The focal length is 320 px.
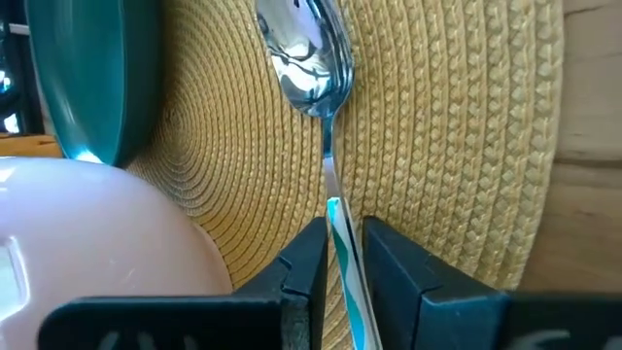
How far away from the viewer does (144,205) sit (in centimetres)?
13.6

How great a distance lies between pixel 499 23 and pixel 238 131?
112 mm

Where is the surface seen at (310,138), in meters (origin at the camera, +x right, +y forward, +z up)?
(-0.003, 0.121, 0.015)

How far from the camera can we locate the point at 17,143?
34.1cm

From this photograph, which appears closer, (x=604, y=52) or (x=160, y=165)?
(x=604, y=52)

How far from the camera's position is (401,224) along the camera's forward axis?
0.100 m

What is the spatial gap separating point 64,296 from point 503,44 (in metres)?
0.140

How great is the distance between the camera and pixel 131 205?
0.132 meters

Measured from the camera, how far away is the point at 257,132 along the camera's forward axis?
0.460 ft

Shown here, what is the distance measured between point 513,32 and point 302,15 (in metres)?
0.062

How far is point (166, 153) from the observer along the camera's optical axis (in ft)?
0.670

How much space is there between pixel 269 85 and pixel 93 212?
0.084 metres

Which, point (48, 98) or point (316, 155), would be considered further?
point (48, 98)

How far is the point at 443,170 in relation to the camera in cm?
8.7

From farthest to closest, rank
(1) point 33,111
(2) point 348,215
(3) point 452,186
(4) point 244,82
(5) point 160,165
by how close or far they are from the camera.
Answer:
(1) point 33,111, (5) point 160,165, (4) point 244,82, (2) point 348,215, (3) point 452,186

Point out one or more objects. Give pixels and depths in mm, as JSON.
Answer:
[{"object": "woven tan placemat", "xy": [457, 126], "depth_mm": 83}, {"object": "white bowl", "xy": [107, 233], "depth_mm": 116}, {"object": "small metal spoon", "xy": [310, 53], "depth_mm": 105}, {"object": "dark teal plate", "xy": [92, 79], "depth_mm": 248}]

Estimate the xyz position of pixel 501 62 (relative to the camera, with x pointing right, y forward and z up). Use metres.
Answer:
(0.044, 0.075, 0.027)

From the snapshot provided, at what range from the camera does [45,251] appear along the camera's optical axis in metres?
0.099
